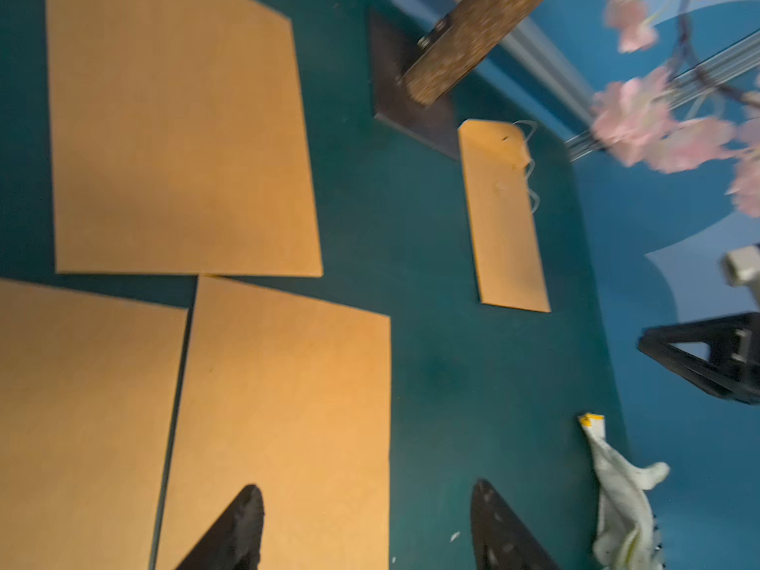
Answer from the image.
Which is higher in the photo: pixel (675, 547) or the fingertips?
the fingertips

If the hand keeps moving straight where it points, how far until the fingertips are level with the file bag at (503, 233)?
approx. 15.7 inches

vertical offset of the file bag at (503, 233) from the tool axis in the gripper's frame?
down by 1.9 inches

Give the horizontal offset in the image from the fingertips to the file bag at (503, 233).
right by 7.6 inches

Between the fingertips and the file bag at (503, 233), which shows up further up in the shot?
the file bag at (503, 233)

